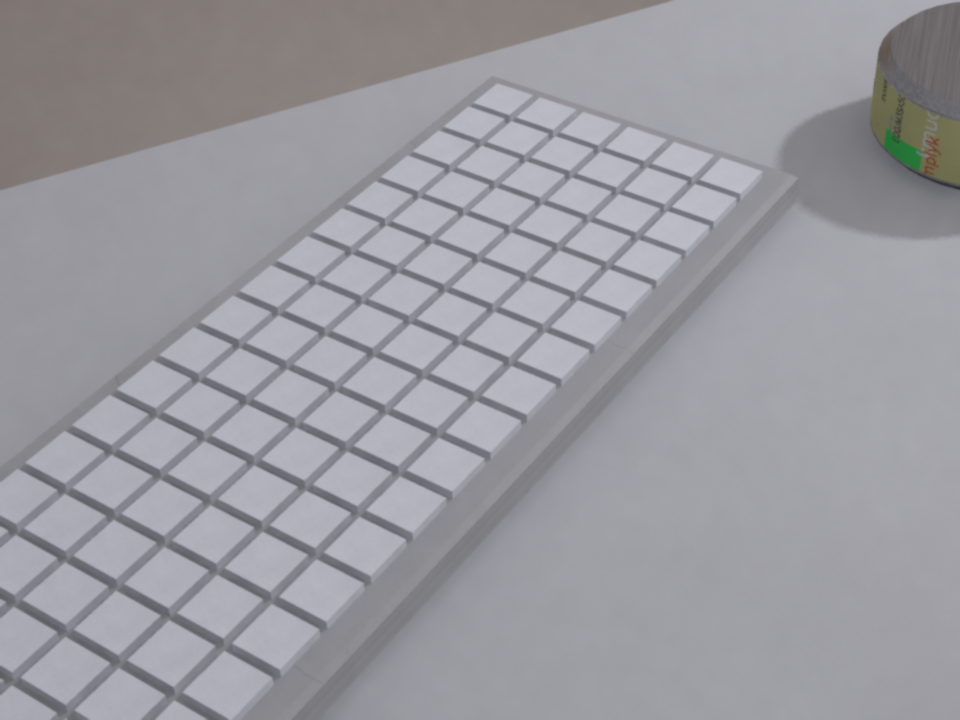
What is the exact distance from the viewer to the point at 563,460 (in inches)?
20.46

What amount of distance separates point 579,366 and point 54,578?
168mm

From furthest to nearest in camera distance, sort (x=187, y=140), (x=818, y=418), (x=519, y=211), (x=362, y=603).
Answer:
(x=187, y=140), (x=519, y=211), (x=818, y=418), (x=362, y=603)

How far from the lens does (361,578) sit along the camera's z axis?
46.7cm

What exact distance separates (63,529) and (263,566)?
59 mm

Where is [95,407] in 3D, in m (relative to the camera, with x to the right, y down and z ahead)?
(-0.115, 0.014, 0.519)

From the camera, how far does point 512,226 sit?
23.04 inches

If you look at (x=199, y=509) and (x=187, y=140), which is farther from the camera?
(x=187, y=140)

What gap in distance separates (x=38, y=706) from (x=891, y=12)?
460 millimetres

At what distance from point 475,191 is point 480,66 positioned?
113 millimetres

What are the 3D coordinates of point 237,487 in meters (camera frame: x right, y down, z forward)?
(-0.069, 0.036, 0.491)

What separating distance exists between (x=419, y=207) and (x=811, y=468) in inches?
6.51

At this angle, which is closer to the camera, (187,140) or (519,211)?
(519,211)

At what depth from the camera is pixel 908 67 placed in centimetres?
61.7

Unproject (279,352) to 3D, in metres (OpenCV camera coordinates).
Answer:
(-0.062, -0.002, 0.536)

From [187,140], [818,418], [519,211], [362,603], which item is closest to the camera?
[362,603]

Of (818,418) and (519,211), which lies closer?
(818,418)

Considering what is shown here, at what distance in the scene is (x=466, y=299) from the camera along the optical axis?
1.828 feet

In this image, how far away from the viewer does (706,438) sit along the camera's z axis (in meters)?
0.53

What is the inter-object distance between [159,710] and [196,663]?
0.01 m

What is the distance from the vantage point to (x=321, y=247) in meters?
0.58

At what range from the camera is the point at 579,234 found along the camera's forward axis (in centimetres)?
57.8

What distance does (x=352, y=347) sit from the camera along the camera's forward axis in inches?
21.12
